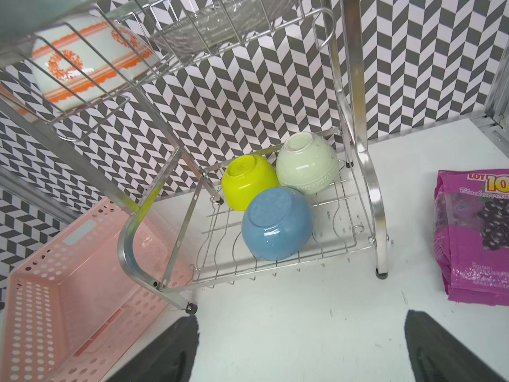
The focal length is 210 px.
Prompt: On which side, left or right, of the fingers is the purple candy bag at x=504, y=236? Tell me briefly.
Response: My answer: right.

Prompt: how far do the fingers have to go forward to get to the purple candy bag
Measure in centimeters. A rough figure will do. Tell me briefly.
Response: 13 cm.

